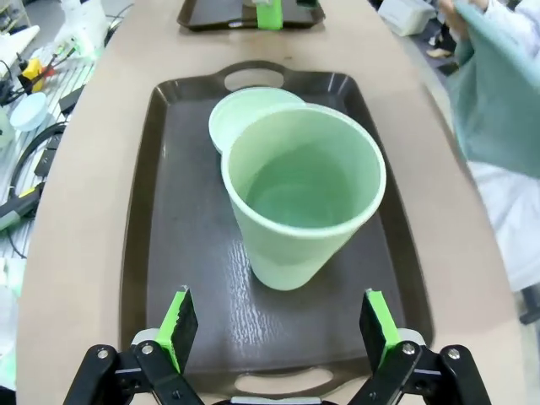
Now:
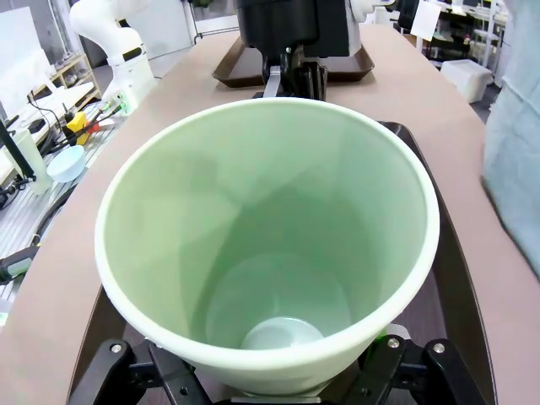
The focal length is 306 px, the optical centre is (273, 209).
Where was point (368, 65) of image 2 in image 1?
[319, 15]
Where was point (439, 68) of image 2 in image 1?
[380, 2]
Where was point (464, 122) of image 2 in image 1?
[401, 72]
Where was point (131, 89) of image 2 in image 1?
[85, 31]
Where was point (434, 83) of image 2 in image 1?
[378, 34]
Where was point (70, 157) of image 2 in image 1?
[33, 105]
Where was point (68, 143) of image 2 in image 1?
[25, 91]
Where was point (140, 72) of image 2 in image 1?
[94, 15]
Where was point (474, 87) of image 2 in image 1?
[416, 20]
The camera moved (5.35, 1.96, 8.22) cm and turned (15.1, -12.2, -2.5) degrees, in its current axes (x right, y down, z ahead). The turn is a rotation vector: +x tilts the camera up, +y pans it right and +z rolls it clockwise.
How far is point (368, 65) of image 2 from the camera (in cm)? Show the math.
Match in image 1: (319, 15)
Lens distortion: too large to triangulate
Depth by eye ≈ 47.7 cm
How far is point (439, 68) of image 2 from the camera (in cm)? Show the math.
Match in image 1: (380, 2)
Lens distortion: too large to triangulate
Depth by eye ≈ 238.2 cm
